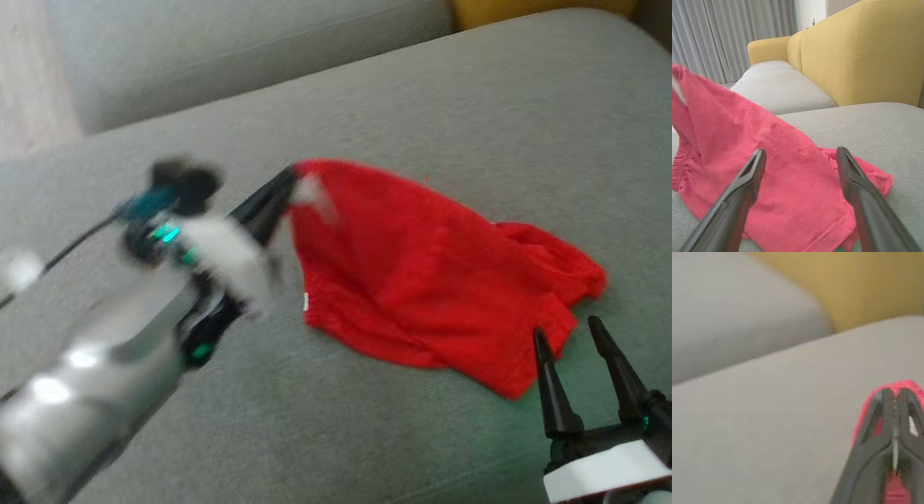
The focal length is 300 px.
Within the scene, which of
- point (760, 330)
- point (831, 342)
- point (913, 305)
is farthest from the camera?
point (913, 305)

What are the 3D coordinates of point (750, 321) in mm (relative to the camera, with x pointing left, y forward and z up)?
(78, 569, 98)

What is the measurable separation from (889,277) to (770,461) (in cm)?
51.5

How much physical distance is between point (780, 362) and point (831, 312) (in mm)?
325

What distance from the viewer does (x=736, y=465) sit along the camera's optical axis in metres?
0.276

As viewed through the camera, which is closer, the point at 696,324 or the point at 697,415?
the point at 697,415

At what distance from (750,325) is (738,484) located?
1.156 ft

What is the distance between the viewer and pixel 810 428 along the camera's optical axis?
1.020ft

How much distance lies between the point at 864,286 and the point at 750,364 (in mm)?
347

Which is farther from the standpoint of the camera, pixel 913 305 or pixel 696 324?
pixel 913 305

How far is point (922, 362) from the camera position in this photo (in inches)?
17.12

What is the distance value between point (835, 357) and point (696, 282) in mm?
329

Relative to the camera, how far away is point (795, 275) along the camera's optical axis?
74.0cm

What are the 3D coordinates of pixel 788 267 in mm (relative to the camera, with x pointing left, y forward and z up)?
(20, 753, 264)

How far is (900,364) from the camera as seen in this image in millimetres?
422

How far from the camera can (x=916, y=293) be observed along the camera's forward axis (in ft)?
2.389

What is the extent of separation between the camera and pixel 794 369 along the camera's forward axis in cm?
39.9

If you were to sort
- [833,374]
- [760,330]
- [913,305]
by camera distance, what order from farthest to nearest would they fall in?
[913,305] > [760,330] > [833,374]

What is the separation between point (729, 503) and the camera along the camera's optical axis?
0.247 m

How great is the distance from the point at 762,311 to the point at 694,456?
1.189 ft

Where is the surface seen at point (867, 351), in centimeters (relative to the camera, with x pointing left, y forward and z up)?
(-10.4, 45.0, 4.1)

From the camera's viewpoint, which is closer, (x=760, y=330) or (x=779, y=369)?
(x=779, y=369)

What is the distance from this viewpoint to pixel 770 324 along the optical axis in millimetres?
587
